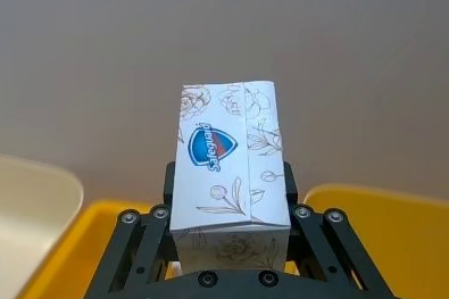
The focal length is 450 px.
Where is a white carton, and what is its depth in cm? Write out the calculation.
Pixel: (229, 222)
Edge pixels: (174, 177), (282, 174)
Size in pixels = √((282 - 174)² + (177 - 174)²) = 108 px
Real size ≈ 3.5 cm
Depth = focal length × real size / size in pixels = 450 × 3.5 / 108 = 14.6 cm
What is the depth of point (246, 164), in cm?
14.7
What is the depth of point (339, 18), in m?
0.308
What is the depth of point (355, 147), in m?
0.345
